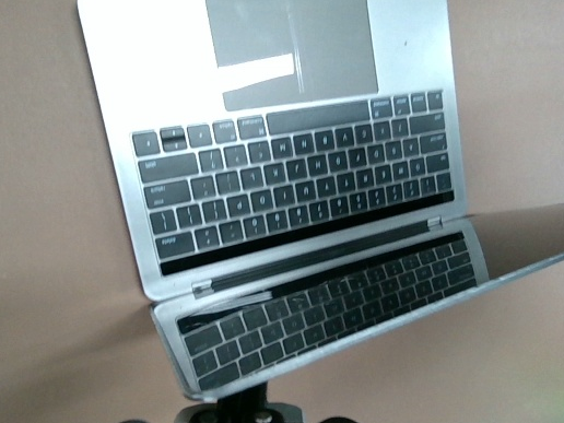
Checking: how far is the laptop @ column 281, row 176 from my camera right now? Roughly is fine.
34 cm
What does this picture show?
An open silver device with black keys and a trackpad appears upside down on a plain brownish surface, with its keys reflected in the glossy screen.
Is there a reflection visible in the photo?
Yes, a reflection can be seen in the glossy dark panel.
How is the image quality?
The image is a little soft and grainy, with a bright patch of glare.
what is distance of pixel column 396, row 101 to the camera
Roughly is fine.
37 cm
